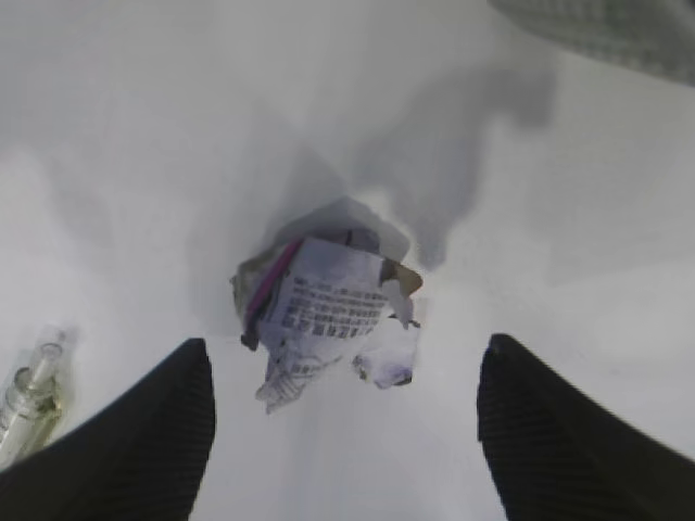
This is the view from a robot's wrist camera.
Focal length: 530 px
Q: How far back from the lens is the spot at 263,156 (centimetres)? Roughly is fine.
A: 14 centimetres
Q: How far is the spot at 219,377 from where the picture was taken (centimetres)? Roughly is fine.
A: 16 centimetres
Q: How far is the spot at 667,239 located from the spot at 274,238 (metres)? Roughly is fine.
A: 0.11 metres
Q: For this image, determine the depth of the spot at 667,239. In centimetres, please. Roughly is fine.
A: 16 centimetres
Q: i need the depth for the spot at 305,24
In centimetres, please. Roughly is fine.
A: 13 centimetres
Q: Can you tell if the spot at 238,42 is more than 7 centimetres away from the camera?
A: Yes
